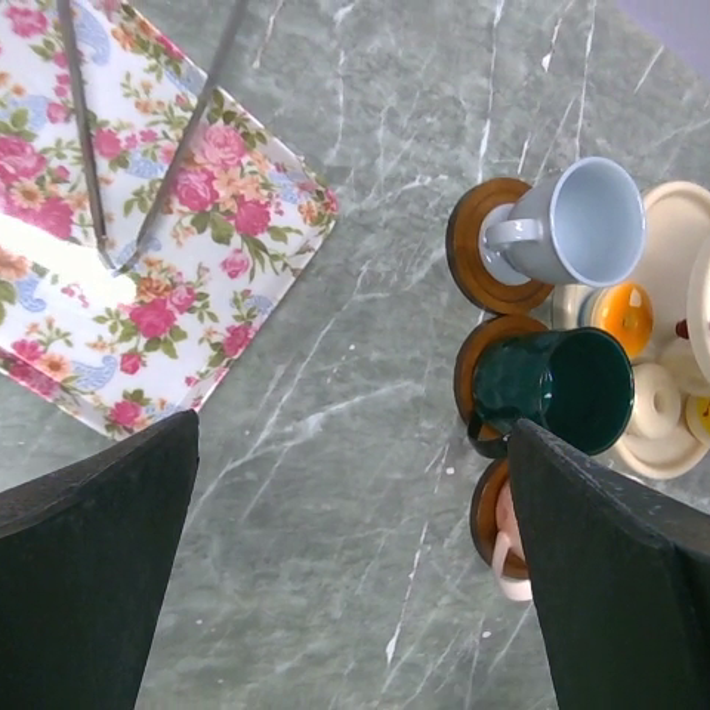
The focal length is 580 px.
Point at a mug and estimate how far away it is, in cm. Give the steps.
Position in the image: (576, 230)
Edge pixels: (528, 277), (633, 184)
Span in pixels = √((633 - 528)² + (277 - 184)²) = 140 px
Real span ≈ 9.3 cm
Distance from the camera = focal length · real span / span in pixels = 580 · 9.3 / 140 = 38.5 cm
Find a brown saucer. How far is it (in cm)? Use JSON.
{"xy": [481, 287], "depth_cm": 45.4}
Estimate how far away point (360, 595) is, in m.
0.424
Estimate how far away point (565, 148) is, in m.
0.505
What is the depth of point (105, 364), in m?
0.347
